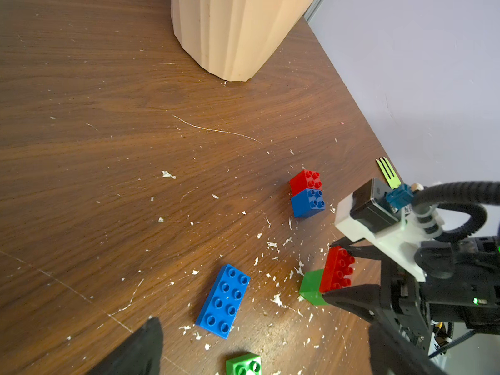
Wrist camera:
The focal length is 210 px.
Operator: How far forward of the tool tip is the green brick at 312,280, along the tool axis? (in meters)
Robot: 0.149 meters.
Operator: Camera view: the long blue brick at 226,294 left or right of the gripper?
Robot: Left.
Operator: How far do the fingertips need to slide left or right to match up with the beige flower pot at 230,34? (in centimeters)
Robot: Left: 4.4 centimeters.
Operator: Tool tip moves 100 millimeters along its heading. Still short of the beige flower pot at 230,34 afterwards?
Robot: Yes.
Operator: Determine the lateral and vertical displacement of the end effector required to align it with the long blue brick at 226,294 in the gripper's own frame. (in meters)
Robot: Left: 0.039 meters / down: 0.096 meters.
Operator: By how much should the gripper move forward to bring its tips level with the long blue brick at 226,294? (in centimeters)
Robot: 9.5 centimeters.
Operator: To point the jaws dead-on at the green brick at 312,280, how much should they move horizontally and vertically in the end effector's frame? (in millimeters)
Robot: Right: 67 millimeters / down: 135 millimeters.
